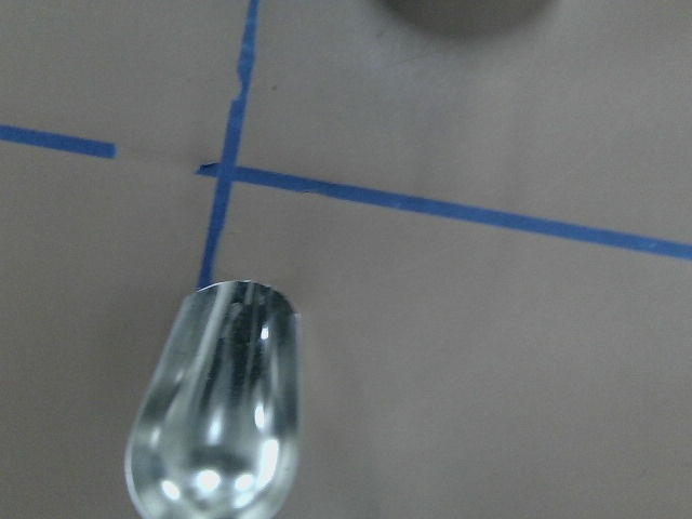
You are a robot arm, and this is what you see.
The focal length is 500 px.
How far away from the viewer does the spot at pixel [521, 408] sit (inches)?
around 13.2in
From the spot at pixel [508, 136], how far is the spot at pixel [397, 87] (inches)?
around 3.1in
How far into the scene is the spot at pixel [608, 155], counting from the camera (inches)?
around 12.9in
How far is the spot at pixel [665, 362] from me, looking through this camera (inches)?
around 13.2in
How far away does the spot at pixel [167, 201] sit from the point where this was shot (inches)?
around 12.8in
I need the actual distance from the spot at pixel [665, 362] to the spot at pixel [167, 201], not the on-screen one. (in inches)
around 13.7in
what depth is the spot at pixel [508, 136] at
(in inches)
around 12.8in
Give me the range from the camera to the spot at pixel [132, 164]. (in inches)
around 12.7in
